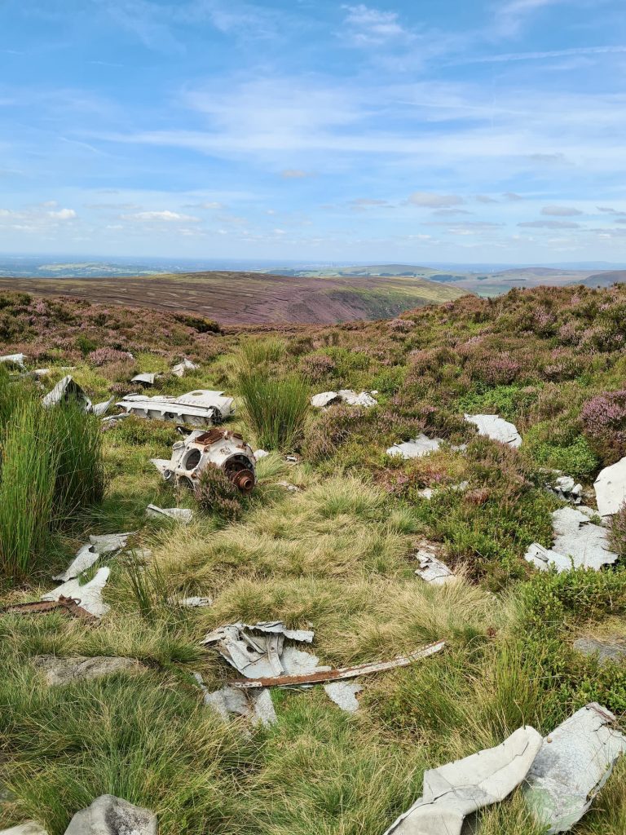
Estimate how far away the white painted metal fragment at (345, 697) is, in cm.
337.9
